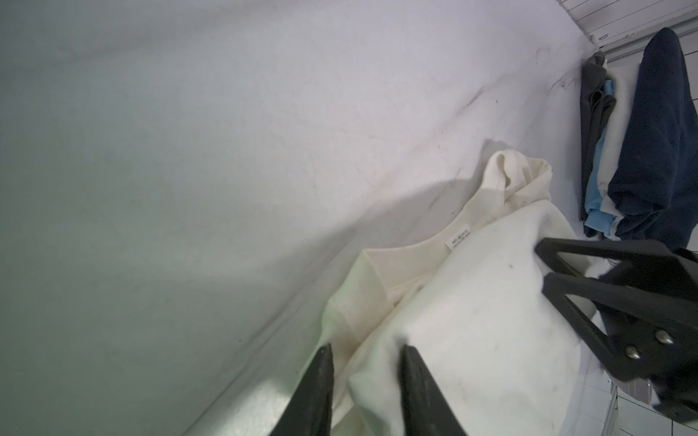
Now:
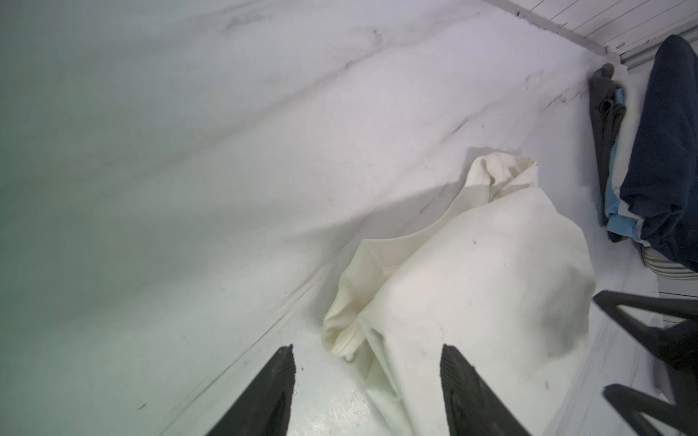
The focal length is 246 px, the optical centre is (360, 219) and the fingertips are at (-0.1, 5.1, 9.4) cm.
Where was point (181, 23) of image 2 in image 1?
out of view
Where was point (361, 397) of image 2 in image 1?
out of view
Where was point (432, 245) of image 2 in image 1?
[458, 267]
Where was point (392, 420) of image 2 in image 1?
out of view
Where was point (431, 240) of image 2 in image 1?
[454, 258]
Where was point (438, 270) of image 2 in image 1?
[466, 304]
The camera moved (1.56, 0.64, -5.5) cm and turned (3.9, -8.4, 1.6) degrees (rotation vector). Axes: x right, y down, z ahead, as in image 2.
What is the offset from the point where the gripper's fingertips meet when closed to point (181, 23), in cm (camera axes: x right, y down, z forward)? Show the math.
In image 1: out of view, so can't triangulate
Estimated depth ≈ 12.5 cm
Right of the camera ≈ -9.2 cm
Down from the camera ≈ -9.3 cm
From the fingertips = (right, down, depth) - fingertips = (-9.2, -9.3, 12.5) - (-0.1, 5.1, 9.4) = (-9.1, -14.4, 3.1) cm
Would closing now pinch that exact spot? no
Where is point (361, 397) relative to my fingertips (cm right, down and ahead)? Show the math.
In image 1: out of view, so can't triangulate
Estimated depth ≈ 16.4 cm
Right of the camera ≈ 0.0 cm
Down from the camera ≈ 11.2 cm
From the fingertips = (right, down, depth) - fingertips = (0.0, 11.2, 16.4) - (-0.1, 5.1, 9.4) = (0.1, 6.1, 7.0) cm
Would closing now pinch that exact spot? no
